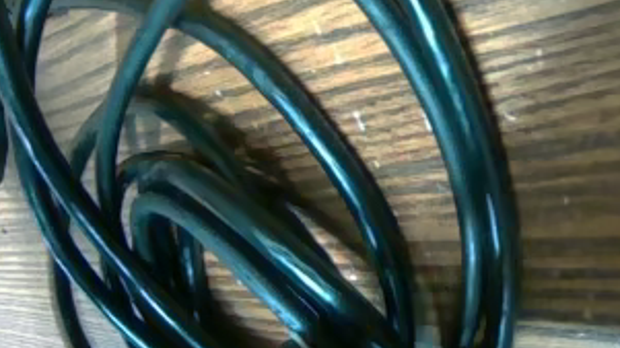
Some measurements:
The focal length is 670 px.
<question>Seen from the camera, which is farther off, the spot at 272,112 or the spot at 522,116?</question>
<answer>spot at 272,112</answer>
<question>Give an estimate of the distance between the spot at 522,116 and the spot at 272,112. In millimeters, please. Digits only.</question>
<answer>46</answer>
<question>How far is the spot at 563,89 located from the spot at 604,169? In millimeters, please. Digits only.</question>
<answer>11</answer>
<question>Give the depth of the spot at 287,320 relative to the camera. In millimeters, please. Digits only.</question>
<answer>106</answer>
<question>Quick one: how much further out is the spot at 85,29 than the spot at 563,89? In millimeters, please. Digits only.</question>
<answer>66</answer>
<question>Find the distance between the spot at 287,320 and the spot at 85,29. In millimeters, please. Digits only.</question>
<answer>77</answer>
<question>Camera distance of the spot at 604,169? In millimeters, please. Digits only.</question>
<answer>78</answer>
